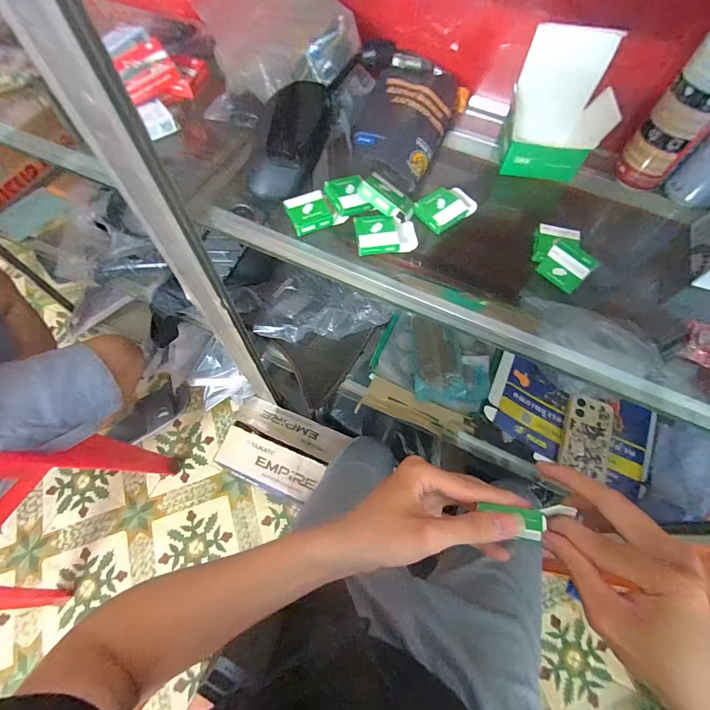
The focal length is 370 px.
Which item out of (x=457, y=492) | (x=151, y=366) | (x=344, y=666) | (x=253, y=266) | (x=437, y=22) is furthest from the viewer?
(x=151, y=366)

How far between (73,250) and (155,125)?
0.490 meters

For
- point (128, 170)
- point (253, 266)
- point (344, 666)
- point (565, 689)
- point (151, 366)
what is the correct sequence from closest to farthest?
1. point (128, 170)
2. point (344, 666)
3. point (253, 266)
4. point (565, 689)
5. point (151, 366)

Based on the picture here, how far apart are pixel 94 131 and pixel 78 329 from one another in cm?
101.8

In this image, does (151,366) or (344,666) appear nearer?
(344,666)

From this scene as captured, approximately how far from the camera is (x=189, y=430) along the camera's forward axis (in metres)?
1.123

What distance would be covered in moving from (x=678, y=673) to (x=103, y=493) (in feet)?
3.970

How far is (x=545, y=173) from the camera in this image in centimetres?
46.1

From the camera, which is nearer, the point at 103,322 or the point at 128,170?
the point at 128,170

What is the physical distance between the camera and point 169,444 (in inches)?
43.25

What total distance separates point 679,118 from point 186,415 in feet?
3.968

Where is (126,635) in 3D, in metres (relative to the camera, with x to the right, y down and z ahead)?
(-0.184, 0.226, 0.299)

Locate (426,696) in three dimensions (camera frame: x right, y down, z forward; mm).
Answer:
(81, 387, 418)

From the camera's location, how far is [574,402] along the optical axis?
677 mm

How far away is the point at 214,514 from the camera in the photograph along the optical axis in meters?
1.009

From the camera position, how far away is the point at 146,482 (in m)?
1.031

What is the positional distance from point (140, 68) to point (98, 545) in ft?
3.501

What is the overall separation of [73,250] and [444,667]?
101.6 centimetres

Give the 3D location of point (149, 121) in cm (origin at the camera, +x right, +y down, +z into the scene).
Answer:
(-26.2, -29.8, 47.2)

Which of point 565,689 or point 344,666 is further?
point 565,689

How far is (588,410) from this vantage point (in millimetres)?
675

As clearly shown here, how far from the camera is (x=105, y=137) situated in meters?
0.328

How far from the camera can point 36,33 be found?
25.9cm
